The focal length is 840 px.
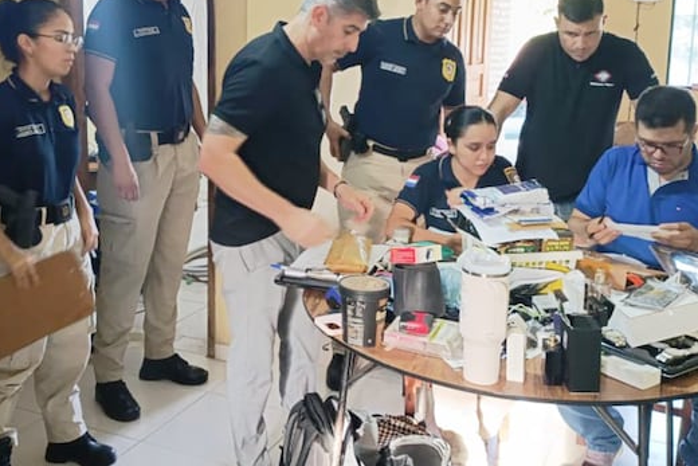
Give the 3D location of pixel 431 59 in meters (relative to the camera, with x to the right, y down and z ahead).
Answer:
(0.31, -0.66, 3.18)

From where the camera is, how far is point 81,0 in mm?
3449

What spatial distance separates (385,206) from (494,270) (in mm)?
1583

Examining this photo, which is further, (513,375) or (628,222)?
(628,222)

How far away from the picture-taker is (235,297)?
7.53ft

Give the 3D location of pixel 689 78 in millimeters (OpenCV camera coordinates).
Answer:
(2388, -1083, 5884)

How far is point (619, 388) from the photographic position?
1593 mm

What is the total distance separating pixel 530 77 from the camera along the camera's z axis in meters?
3.06

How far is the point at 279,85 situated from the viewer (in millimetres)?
2094

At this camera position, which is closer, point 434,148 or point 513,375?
point 513,375

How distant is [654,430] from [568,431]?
0.30 m

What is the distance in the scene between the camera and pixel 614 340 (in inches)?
66.8

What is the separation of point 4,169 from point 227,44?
1130mm

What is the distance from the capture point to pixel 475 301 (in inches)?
63.5

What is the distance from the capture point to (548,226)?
2.04 meters

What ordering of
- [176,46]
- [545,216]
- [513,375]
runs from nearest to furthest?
[513,375], [545,216], [176,46]

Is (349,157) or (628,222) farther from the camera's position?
(349,157)

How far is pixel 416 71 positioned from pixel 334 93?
0.87m

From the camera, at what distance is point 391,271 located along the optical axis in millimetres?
1990

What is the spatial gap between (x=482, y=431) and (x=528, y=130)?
1.11m

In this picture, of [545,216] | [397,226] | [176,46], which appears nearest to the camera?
[545,216]

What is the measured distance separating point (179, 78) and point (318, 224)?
126 cm

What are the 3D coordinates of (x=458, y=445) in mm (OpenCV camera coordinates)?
(356, 689, 2734)
